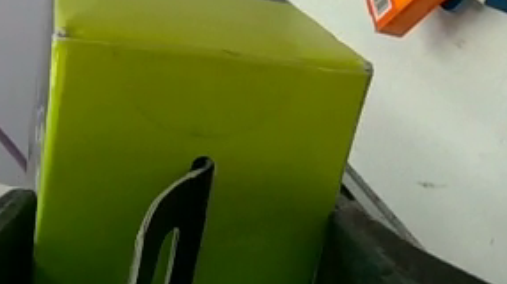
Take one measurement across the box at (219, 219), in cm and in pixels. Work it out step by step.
Real size: about 5.0 cm
Edges: (40, 199), (324, 231)
Size in pixels = sqrt((324 - 40)^2 + (231 - 199)^2) = 286 px
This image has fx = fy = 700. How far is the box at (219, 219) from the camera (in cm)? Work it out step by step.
Distance from the camera = focal length * real size / size in pixels = 700 * 5.0 / 286 = 12.2 cm
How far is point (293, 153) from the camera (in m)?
0.118
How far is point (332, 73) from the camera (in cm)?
11.4
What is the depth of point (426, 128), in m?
0.521
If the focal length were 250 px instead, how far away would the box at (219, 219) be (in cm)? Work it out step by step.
Distance from the camera = focal length * real size / size in pixels = 250 * 5.0 / 286 = 4.4 cm
